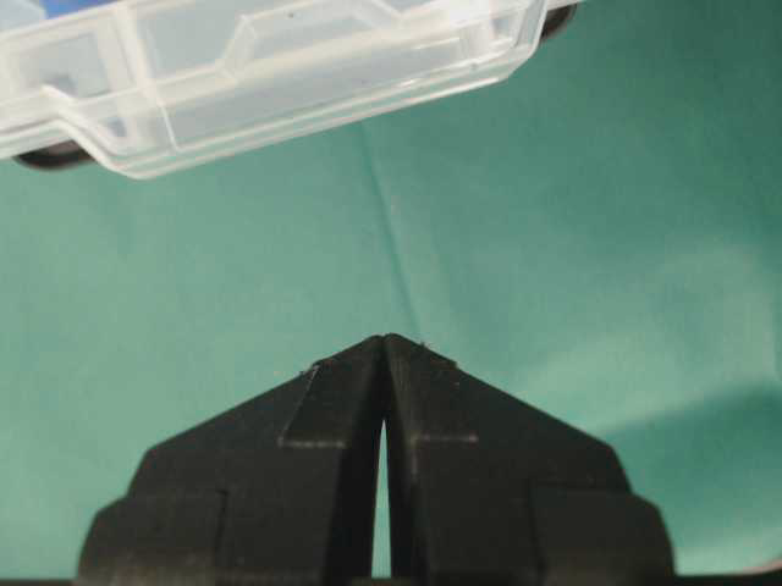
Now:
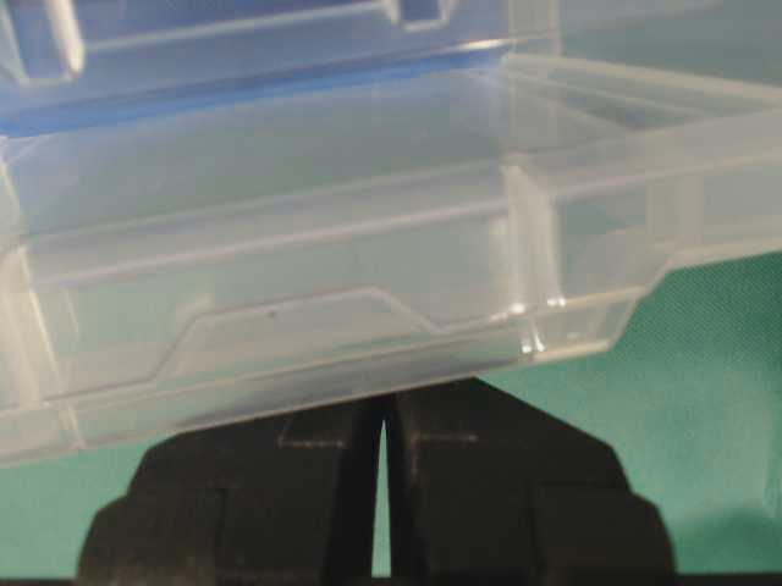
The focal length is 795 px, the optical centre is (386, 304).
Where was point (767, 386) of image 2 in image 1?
[764, 212]
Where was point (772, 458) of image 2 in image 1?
[780, 283]
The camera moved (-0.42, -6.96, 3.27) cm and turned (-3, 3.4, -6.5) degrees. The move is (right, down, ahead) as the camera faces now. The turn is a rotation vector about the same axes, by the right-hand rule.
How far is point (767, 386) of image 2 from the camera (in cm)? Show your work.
In image 1: (764, 212)
Lens distortion: small
Without the rotation = (764, 212) rotated by (3, -3.4, 6.5) degrees = (720, 213)
Disparity in y = 213 - 386 = -173 px
Pixels from centre = 213 - 304 = -91 px
Depth = (focal length * move down - pixels from centre * move ahead) / disparity = (795 * (-6.96) - (-91) * 3.27) / (-173) = (-5533.2 - (-297.57)) / (-173) = -5235.63 / (-173) = 30.3 cm
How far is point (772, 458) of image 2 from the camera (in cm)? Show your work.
In image 1: (780, 283)
Lens distortion: small
Without the rotation = (780, 283) rotated by (3, -3.4, 6.5) degrees = (726, 283)
Disparity in y = 283 - 458 = -175 px
Pixels from centre = 283 - 304 = -21 px
Depth = (focal length * move down - pixels from centre * move ahead) / disparity = (795 * (-6.96) - (-21) * 3.27) / (-175) = (-5533.2 - (-68.67)) / (-175) = -5464.53 / (-175) = 31.2 cm
